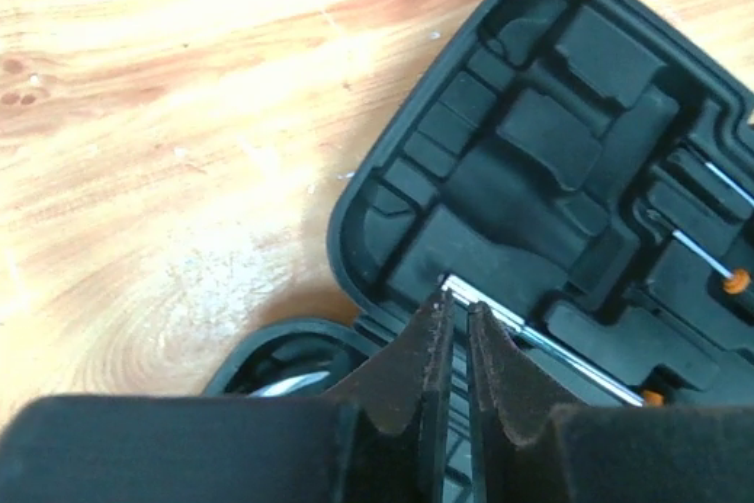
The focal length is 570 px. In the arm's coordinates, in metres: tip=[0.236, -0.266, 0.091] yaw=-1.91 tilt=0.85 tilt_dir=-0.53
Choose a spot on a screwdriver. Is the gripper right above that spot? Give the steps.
Screwdriver: at (753, 295)
Where the gripper would land: (425, 283)
Error right in the image ~ 0.134 m
Error up in the image ~ -0.005 m
Image right, in the arm's axes = (cos(yaw), sin(yaw)) = (cos(-1.91), sin(-1.91)) = (-0.333, -0.943)
Image up, in the arm's axes = (-sin(yaw), cos(yaw)) = (0.943, -0.333)
Move = error right * image right + error up * image up = 0.134 * (-0.333, -0.943) + (-0.005) * (0.943, -0.333) = (-0.049, -0.125) m
Target = tip + move = (0.236, -0.266) + (-0.049, -0.125) = (0.187, -0.391) m
Length of the move = sqrt((-0.049)**2 + (-0.125)**2) = 0.134 m
Lined up (within 0.02 m)? 0.134 >= 0.02, so no
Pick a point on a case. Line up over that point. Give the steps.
Case: at (536, 169)
Where the gripper would land: (425, 283)
Error right in the image ~ 0.041 m
Error up in the image ~ 0.043 m
Image right, in the arm's axes = (cos(yaw), sin(yaw)) = (cos(-1.91), sin(-1.91)) = (-0.333, -0.943)
Image up, in the arm's axes = (-sin(yaw), cos(yaw)) = (0.943, -0.333)
Move = error right * image right + error up * image up = 0.041 * (-0.333, -0.943) + 0.043 * (0.943, -0.333) = (0.027, -0.053) m
Target = tip + move = (0.236, -0.266) + (0.027, -0.053) = (0.263, -0.319) m
Length of the move = sqrt(0.027**2 + (-0.053)**2) = 0.059 m
Lined up already (within 0.02 m)? 0.059 >= 0.02, so no
